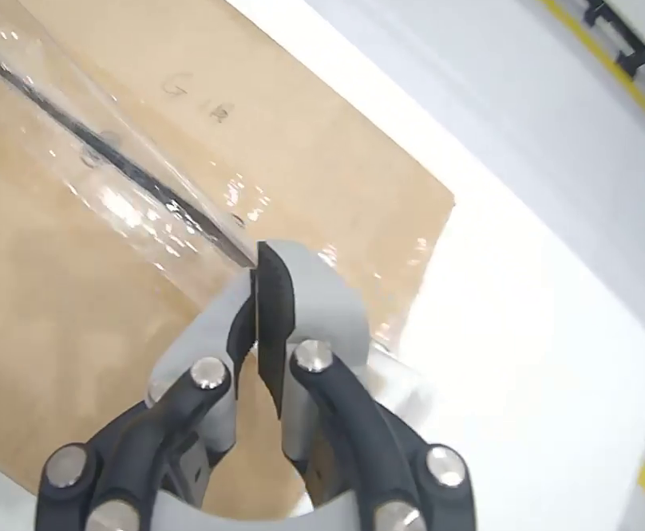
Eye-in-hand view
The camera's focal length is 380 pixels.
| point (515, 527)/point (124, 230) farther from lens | point (515, 527) |
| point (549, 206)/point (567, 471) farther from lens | point (549, 206) |
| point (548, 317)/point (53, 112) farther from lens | point (548, 317) |
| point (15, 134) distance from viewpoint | 13.7 cm |
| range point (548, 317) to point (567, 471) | 16.5 cm |
